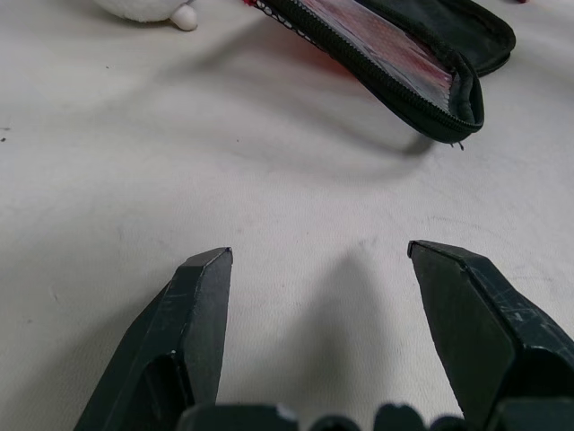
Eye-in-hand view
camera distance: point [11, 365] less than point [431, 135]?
Yep
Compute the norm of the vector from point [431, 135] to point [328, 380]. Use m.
Roughly 0.093 meters.
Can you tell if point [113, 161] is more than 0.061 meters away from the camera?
Yep
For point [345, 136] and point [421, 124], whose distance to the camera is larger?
Point [345, 136] is farther.
